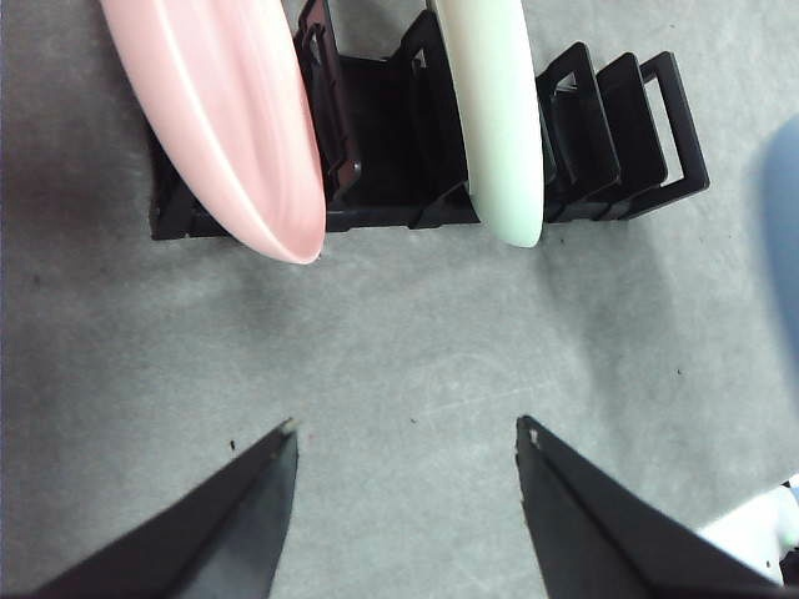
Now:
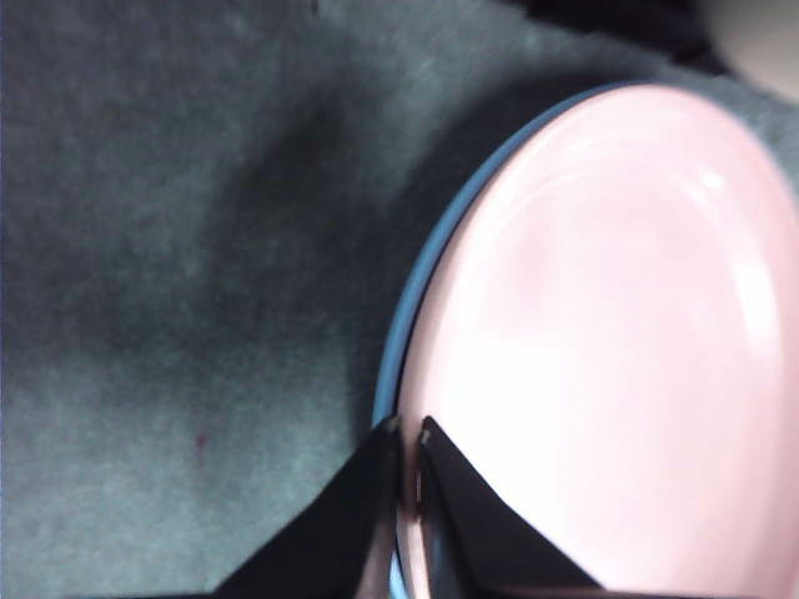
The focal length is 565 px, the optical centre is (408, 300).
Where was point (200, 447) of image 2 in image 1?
[311, 438]
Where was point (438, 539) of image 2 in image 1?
on the gripper
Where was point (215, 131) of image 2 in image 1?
[292, 311]
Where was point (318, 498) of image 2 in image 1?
on the gripper
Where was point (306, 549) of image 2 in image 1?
on the gripper
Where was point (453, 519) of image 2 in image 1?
on the gripper
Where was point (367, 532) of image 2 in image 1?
on the gripper
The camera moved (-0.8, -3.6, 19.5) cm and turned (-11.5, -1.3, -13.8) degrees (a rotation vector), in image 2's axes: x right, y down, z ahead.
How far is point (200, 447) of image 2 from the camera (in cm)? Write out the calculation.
Match in image 1: (311, 438)
Lens distortion: small
Without the rotation = (311, 438) rotated by (11.5, 1.3, 13.8) degrees = (310, 298)
Parallax in y = 298 - 447 = -149 px
Pixels from centre = 298 - 300 = -2 px
Depth = (focal length * move down - pixels from centre * move ahead) / parallax = (565 * (-3.6) - (-2) * 19.5) / (-149) = (-2034 - (-39)) / (-149) = -1995 / (-149) = 13.4 cm
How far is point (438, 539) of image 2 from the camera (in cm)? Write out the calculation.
Match in image 1: it moves with the camera, so can't triangulate
Depth: about 9.1 cm
